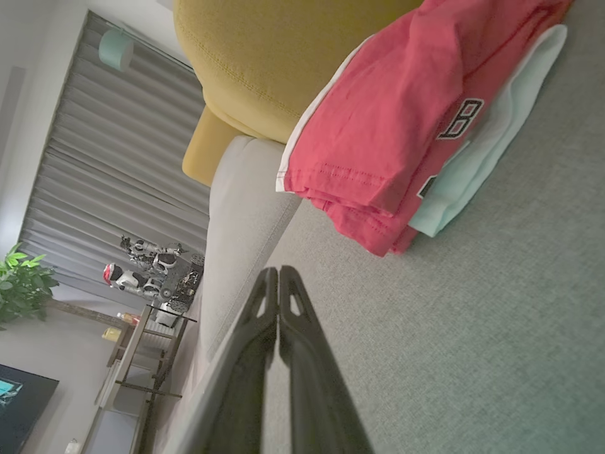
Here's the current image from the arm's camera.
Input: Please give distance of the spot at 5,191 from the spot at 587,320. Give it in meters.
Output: Roughly 4.521 meters in a straight line.
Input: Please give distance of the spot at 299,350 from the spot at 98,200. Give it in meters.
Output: Roughly 4.161 meters in a straight line.
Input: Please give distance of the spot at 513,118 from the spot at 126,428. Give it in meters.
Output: Roughly 2.917 meters in a straight line.
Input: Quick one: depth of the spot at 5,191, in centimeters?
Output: Depth: 310.9 centimeters.
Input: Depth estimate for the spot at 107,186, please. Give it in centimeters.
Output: 345.0 centimeters or so.
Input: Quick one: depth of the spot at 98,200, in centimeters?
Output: About 346.3 centimeters from the camera.
